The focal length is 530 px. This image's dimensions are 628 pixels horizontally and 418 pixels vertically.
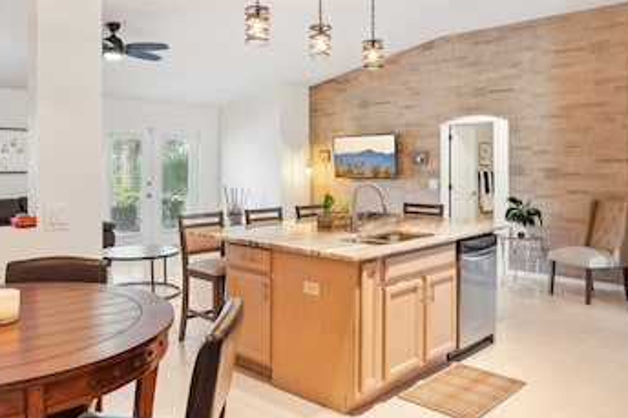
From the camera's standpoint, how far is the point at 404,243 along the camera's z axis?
127 inches

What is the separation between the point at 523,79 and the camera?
6373 mm

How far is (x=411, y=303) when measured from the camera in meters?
3.40

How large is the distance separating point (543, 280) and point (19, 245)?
5607mm

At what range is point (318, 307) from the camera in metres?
3.11

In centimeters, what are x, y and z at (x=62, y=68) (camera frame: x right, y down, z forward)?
(-135, -76, 272)

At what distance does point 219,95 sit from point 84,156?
228 inches

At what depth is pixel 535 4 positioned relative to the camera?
582cm

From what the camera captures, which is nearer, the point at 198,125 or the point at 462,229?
the point at 462,229

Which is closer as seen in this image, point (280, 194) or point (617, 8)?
point (617, 8)

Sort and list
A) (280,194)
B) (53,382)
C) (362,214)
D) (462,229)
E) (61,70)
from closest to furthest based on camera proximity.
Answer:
(53,382) < (61,70) < (462,229) < (362,214) < (280,194)

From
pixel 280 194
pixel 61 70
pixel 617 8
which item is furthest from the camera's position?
pixel 280 194

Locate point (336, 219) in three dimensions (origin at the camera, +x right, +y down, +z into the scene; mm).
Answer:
(154, 70, 3970)

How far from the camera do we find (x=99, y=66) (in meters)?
2.91

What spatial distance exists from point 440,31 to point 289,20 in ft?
7.02

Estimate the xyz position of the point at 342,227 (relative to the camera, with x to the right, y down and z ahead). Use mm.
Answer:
(190, 121, 3894)

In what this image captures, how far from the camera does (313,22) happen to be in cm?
587

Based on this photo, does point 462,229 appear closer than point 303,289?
No

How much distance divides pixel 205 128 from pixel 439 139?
4070 mm

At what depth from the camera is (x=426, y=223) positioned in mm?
4213

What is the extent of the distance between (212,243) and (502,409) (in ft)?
7.68

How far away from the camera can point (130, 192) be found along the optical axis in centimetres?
828

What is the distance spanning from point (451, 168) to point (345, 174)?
5.34 ft
